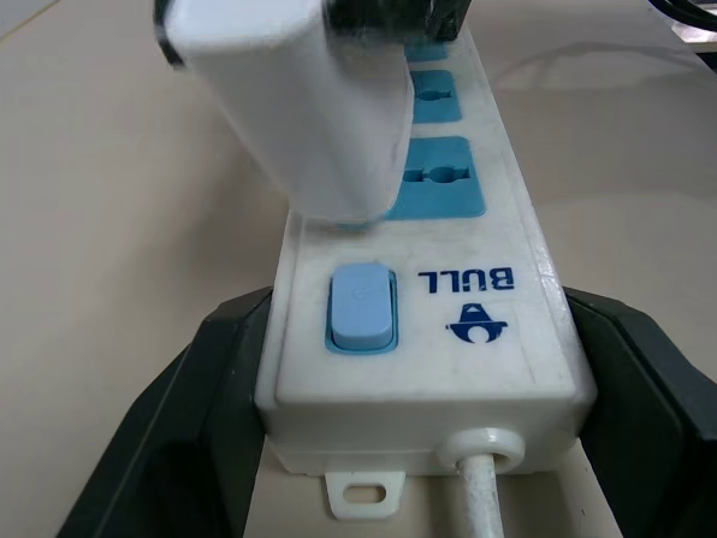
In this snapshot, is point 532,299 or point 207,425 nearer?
point 207,425

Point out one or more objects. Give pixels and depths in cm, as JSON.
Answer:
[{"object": "power strip", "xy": [462, 282], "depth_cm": 9.0}, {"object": "blue switch", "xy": [362, 306], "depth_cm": 8.3}]

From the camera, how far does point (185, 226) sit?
0.482 ft

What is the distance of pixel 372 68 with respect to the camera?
70 mm

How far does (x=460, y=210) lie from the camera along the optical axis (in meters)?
0.10

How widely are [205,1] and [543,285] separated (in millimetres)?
71

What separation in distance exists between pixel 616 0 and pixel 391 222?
9.83 inches

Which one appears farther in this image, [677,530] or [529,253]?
[529,253]

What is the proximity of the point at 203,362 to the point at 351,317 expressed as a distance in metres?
0.03

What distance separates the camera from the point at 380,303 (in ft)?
0.27

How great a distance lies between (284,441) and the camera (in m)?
0.08

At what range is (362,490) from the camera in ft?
0.31

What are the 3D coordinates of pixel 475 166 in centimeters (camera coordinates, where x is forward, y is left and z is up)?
(11.4, -2.8, 2.5)

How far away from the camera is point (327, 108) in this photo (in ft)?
0.21

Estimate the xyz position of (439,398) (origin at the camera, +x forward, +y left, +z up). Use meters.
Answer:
(0.075, -0.013, -0.021)

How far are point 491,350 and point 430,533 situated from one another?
3.9 centimetres

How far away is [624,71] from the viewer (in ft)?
0.67

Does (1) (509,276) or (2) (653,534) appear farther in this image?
(1) (509,276)
